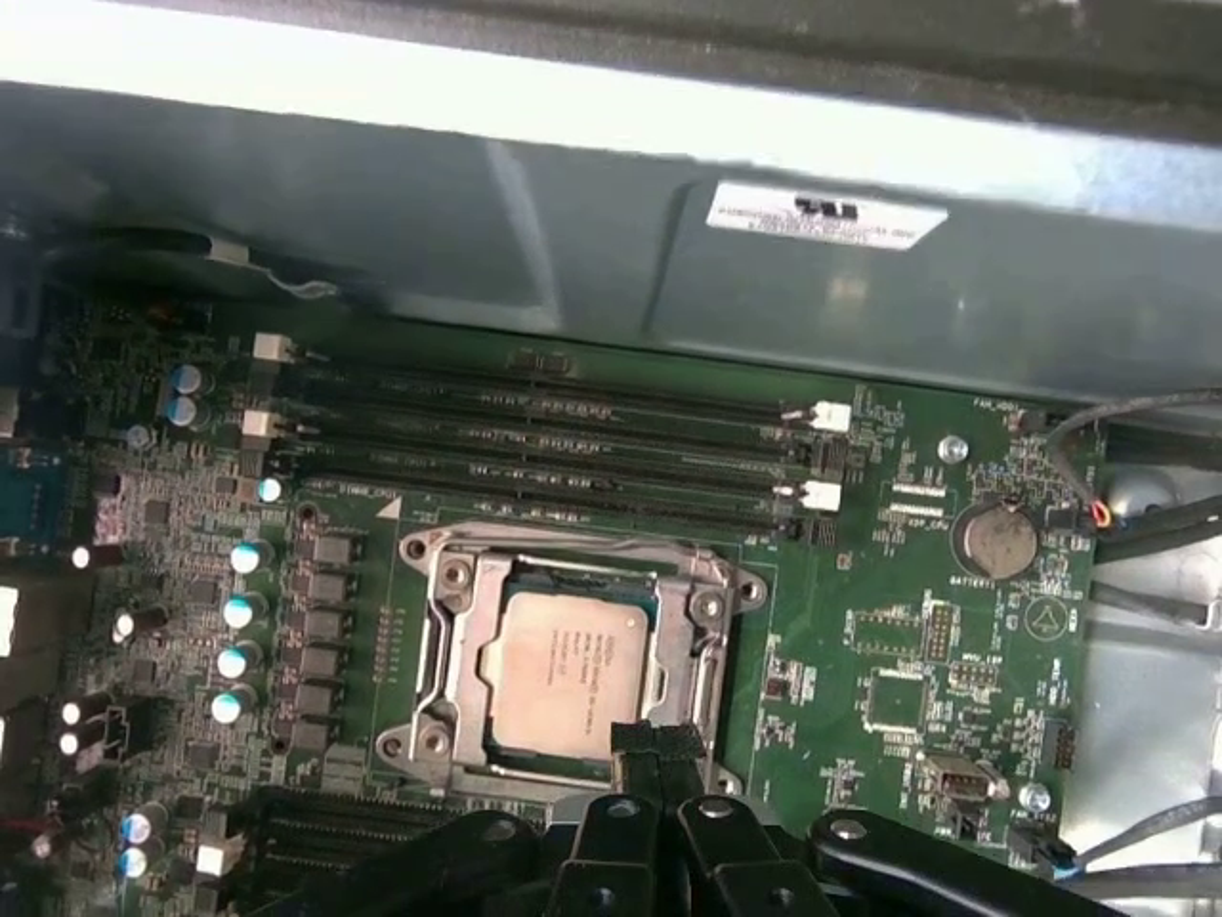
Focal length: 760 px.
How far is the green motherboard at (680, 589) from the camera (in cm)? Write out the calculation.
True size ≈ 28.5 cm
Edge pixels: (96, 610), (1088, 576)
Apparent size = sqrt((1088 - 96)^2 + (610 - 576)^2) = 993 px
Distance = focal length * true size / apparent size = 760 * 28.5 / 993 = 21.8 cm
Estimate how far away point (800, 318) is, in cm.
16.1
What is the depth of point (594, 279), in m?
0.151
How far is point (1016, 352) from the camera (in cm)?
16.4
